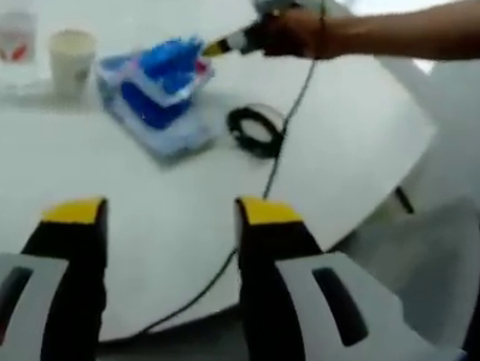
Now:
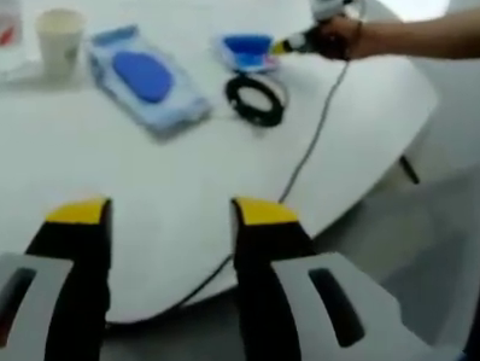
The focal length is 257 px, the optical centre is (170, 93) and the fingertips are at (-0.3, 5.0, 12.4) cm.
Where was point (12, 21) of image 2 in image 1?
[26, 37]
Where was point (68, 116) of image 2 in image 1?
[75, 136]
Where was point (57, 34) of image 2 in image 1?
[69, 55]
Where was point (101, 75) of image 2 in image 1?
[110, 98]
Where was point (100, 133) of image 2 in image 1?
[106, 154]
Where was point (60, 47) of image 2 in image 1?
[72, 68]
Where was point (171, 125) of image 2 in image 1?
[175, 151]
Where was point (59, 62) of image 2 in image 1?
[69, 82]
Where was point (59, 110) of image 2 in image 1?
[67, 129]
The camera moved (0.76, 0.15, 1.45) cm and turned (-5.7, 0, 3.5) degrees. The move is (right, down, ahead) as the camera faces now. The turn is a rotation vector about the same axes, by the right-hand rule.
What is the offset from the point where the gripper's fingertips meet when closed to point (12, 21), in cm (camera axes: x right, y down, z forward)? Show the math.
Same point in image 1: (26, 37)
Lens distortion: too large to triangulate
Estimated depth ≈ 25.8 cm
Right of the camera ≈ -19.0 cm
Down from the camera ≈ -8.7 cm
Offset = (right, down, depth) - fingertips = (-19.0, -8.7, 25.8) - (-0.3, 5.0, 12.4) = (-18.7, -13.7, 13.4) cm
If I closed now, would that point be between the fingertips? no
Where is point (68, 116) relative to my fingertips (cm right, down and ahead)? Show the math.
Same point in image 1: (75, 136)
Lens distortion: too large to triangulate
Estimated depth ≈ 30.0 cm
Right of the camera ≈ -12.7 cm
Down from the camera ≈ 2.8 cm
Offset = (right, down, depth) - fingertips = (-12.7, 2.8, 30.0) - (-0.3, 5.0, 12.4) = (-12.4, -2.2, 17.6) cm
If I closed now, would that point be between the fingertips? no
